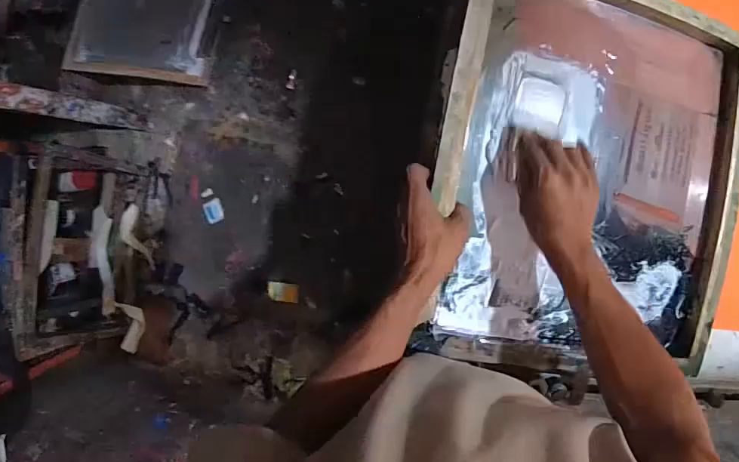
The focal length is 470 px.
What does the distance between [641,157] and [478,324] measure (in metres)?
0.336

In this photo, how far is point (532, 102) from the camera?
0.573 m

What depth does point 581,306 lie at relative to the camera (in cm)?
44.3

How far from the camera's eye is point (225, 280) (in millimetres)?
1476

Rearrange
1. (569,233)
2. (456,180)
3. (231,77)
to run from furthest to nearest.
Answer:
1. (231,77)
2. (456,180)
3. (569,233)

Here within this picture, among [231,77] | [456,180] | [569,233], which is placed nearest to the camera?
[569,233]

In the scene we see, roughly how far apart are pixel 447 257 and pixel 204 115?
1.214 meters

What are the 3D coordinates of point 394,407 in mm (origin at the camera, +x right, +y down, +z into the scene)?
(17, 138, 348)

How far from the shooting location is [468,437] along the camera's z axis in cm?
30.4

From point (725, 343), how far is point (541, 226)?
0.444m

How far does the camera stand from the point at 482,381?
0.422 meters

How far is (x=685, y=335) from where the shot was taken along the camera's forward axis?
585 millimetres

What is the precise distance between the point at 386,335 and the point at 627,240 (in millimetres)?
380

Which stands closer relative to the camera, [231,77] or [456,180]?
[456,180]

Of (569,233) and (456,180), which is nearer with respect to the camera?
(569,233)

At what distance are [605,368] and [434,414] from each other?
0.189 m

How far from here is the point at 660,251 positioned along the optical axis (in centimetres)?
58.5

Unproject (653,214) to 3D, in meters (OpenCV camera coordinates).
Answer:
(0.407, -0.028, 0.581)

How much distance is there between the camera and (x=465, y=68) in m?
0.533

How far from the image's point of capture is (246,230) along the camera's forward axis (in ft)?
4.804

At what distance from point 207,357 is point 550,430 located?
1.315 meters

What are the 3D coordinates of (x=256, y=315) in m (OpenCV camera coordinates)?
(-0.377, 0.270, 1.484)
